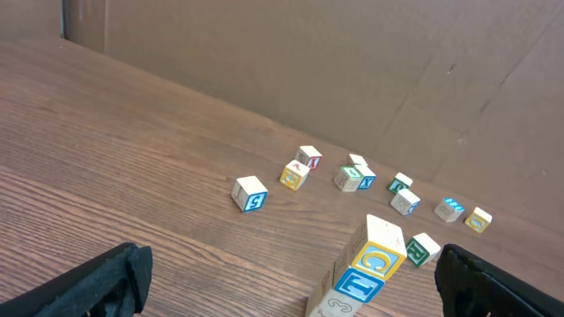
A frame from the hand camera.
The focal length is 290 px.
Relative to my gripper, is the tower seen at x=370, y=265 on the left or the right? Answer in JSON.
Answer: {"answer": "right"}
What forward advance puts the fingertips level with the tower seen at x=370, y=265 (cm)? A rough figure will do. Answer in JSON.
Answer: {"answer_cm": 8}
